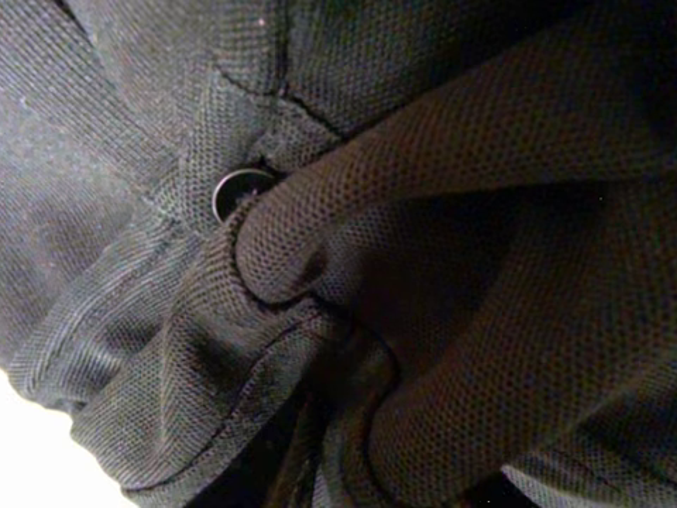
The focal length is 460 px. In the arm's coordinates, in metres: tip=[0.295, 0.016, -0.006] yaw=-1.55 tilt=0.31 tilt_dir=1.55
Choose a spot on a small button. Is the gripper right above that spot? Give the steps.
Small button: pixel (243, 191)
Where the gripper would land: (372, 398)
Gap right in the image ≈ -0.028 m
Gap up in the image ≈ 0.044 m
Image right, in the arm's axes = (cos(yaw), sin(yaw)) = (cos(-1.55), sin(-1.55)) = (0.021, -1.000)
Image up, in the arm's axes = (-sin(yaw), cos(yaw)) = (1.000, 0.021)
Move = gap right × image right + gap up × image up = -0.028 × (0.021, -1.000) + 0.044 × (1.000, 0.021) = (0.043, 0.029) m
New position = tip + move = (0.295, 0.016) + (0.043, 0.029) = (0.338, 0.045) m
Length of the move = √(0.043² + 0.029²) = 0.052 m
Lined up (within 0.02 m)? 0.052 ≥ 0.02, so no
